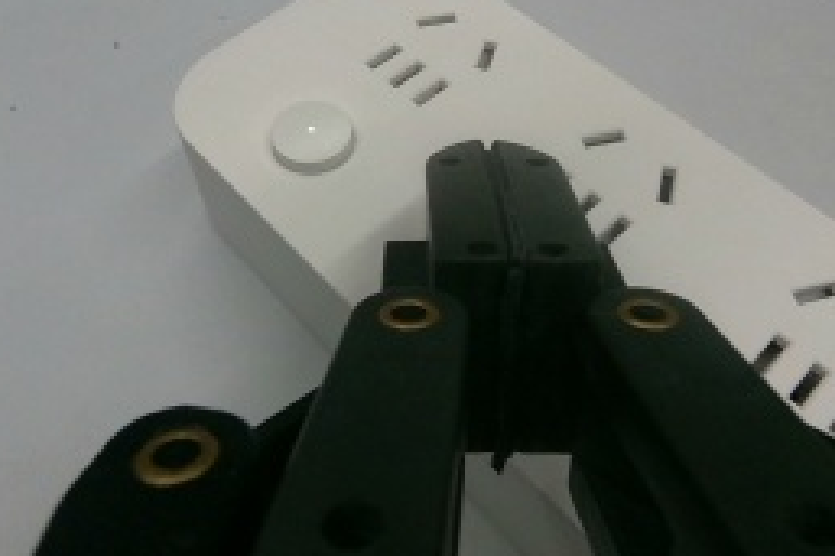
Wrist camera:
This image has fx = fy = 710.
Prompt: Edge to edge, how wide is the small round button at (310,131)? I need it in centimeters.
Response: 1.4 cm

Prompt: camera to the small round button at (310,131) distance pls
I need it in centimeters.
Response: 12.4 cm

